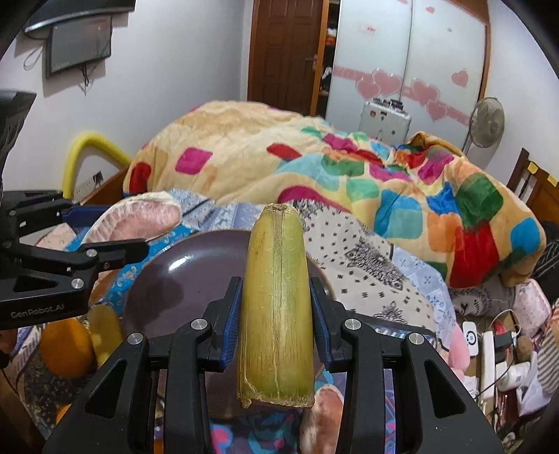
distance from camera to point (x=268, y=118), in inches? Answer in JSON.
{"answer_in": 28.6}
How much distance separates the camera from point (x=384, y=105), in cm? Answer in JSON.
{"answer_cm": 122.5}
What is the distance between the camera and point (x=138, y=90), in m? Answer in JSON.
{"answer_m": 0.976}
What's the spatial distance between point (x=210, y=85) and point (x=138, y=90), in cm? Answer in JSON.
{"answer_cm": 90.3}
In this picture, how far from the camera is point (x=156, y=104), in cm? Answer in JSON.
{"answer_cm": 118.1}
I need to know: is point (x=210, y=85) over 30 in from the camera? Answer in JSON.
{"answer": true}
